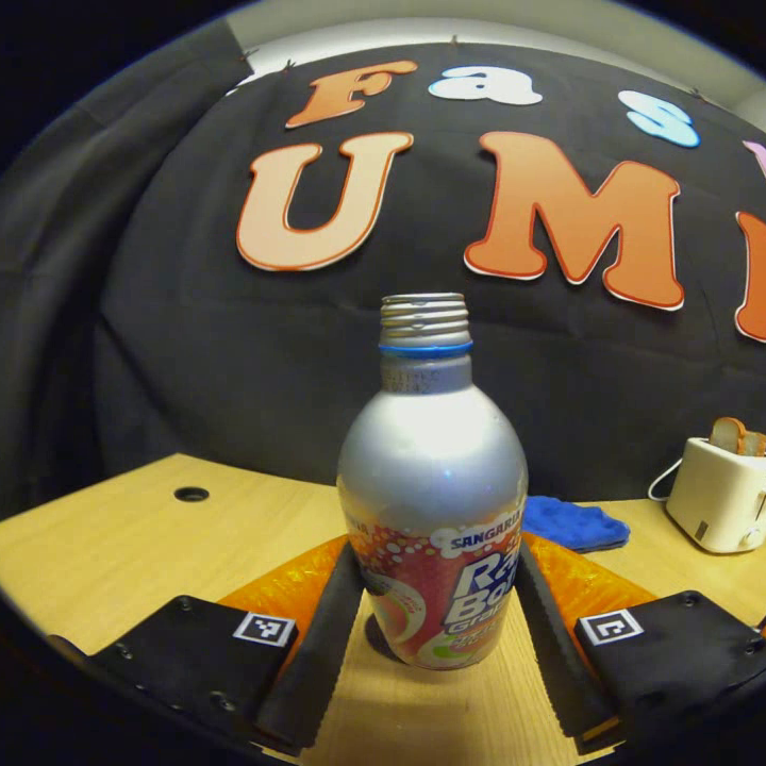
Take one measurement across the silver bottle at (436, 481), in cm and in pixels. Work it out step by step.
Physical size ≈ 5.7 cm
Edge pixels: (337, 481), (527, 481)
Apparent size = 527 − 337 = 190 px
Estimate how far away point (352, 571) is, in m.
0.11
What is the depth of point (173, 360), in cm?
46.8
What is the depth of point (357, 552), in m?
0.10
